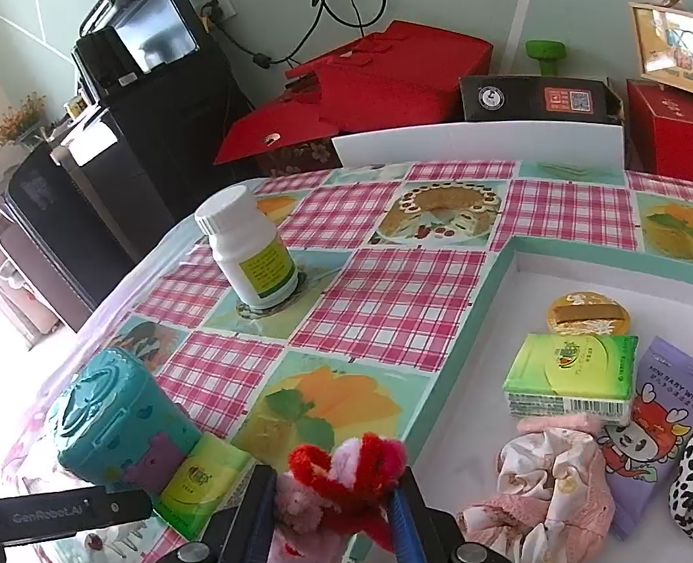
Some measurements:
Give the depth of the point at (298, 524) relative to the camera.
The point at (298, 524) lies at roughly 9.7 centimetres from the camera.
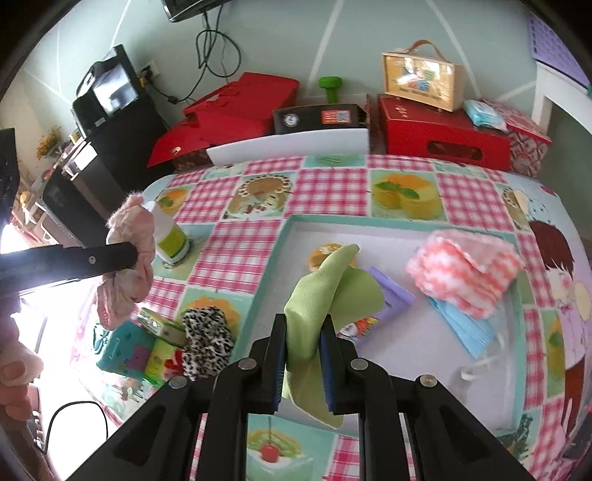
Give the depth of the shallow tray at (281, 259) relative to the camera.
The shallow tray at (281, 259) lies at roughly 27.9 centimetres from the camera.
